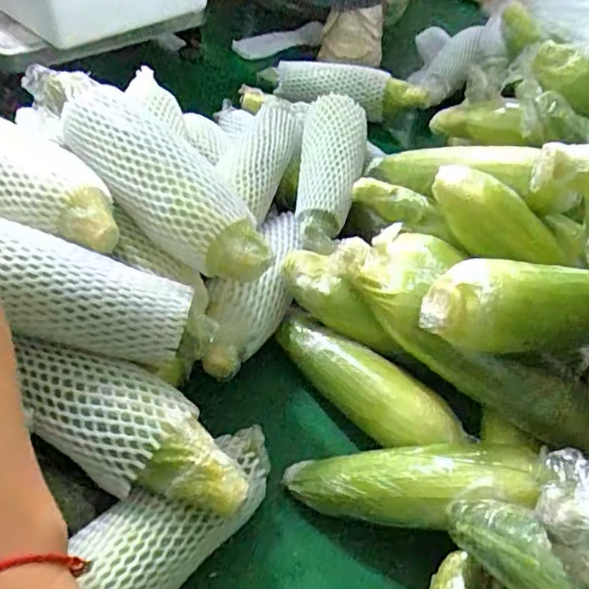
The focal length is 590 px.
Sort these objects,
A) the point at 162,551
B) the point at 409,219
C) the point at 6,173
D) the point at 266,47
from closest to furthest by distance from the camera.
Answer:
1. the point at 162,551
2. the point at 6,173
3. the point at 409,219
4. the point at 266,47

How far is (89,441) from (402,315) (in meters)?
0.265

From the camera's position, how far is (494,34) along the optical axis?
0.836 m

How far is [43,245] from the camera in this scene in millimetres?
411

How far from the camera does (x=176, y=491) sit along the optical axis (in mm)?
405

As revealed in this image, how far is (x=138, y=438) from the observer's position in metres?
0.396

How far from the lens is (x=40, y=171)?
0.431 meters

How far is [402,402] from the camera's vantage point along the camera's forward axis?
49.8 cm

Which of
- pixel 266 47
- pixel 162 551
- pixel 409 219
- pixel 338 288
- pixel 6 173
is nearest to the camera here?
pixel 162 551

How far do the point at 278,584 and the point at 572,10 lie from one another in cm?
91.8

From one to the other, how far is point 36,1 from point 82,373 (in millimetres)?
624

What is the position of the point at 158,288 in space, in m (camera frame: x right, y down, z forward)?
(-0.099, -0.004, 0.430)

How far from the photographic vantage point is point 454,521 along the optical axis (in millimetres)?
385

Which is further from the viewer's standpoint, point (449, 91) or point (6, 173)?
point (449, 91)

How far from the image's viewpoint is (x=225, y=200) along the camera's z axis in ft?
1.505

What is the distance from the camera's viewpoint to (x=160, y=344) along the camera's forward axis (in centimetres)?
42.7

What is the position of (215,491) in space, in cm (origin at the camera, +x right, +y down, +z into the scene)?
(-5.4, 13.4, 40.1)

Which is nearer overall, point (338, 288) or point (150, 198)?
point (150, 198)

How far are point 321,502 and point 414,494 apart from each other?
0.078m

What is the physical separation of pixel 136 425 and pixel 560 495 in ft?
0.877

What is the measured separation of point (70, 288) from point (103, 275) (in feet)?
0.077

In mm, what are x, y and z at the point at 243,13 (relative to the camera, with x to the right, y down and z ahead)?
(-118, -644, 1350)

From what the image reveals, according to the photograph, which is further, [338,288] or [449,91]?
[449,91]
